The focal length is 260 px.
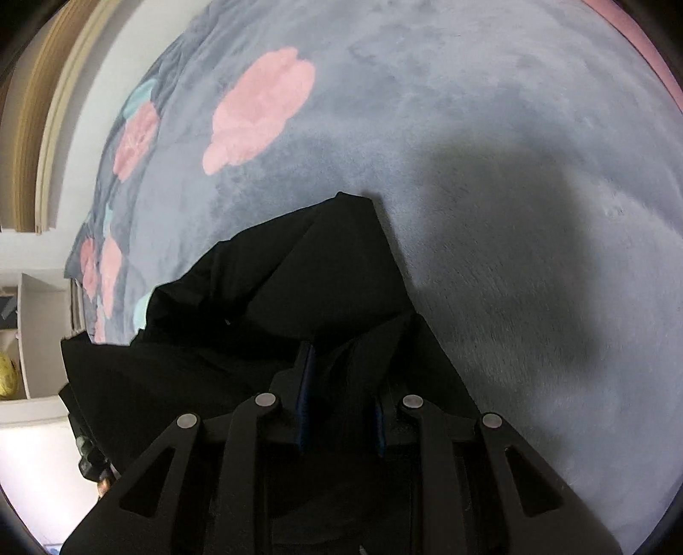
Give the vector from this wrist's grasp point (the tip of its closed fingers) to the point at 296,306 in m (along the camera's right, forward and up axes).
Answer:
(-0.023, 0.003, 0.026)

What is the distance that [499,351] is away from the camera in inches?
3.95

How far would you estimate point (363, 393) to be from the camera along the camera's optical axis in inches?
3.48

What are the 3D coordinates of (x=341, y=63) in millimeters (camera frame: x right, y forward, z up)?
(2, 136, 155)

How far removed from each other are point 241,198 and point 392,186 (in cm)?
11.7

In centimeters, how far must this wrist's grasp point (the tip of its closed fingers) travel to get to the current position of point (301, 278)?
4.5

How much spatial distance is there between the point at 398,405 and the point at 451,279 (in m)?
0.064

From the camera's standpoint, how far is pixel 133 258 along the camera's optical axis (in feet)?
1.108

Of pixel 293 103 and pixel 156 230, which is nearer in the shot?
pixel 293 103

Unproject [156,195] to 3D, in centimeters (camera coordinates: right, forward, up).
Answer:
(-25.8, 29.1, 12.5)

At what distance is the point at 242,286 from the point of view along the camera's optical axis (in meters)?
0.153

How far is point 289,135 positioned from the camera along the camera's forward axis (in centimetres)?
15.9

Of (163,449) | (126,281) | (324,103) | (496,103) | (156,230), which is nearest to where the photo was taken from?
(163,449)

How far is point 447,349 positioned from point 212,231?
0.649 feet

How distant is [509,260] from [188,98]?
16.26 inches

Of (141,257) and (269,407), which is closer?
(269,407)

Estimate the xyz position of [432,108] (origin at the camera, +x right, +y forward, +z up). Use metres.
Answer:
(0.050, 0.111, 0.094)

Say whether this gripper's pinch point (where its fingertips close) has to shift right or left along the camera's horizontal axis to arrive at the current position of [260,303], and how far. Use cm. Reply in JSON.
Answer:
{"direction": "left", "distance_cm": 4.5}

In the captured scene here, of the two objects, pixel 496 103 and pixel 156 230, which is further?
pixel 156 230

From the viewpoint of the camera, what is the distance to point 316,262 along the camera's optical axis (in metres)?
0.134

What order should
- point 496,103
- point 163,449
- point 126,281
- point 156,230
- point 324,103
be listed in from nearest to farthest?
point 163,449 < point 496,103 < point 324,103 < point 156,230 < point 126,281

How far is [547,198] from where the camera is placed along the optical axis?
0.283 ft

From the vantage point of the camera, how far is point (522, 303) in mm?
95

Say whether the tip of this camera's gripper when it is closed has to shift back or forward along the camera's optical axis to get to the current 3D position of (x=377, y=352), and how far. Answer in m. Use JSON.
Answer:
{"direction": "back", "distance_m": 0.027}

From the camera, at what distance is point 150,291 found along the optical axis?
0.291 m

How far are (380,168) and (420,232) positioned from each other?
0.134ft

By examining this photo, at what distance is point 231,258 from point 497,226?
154mm
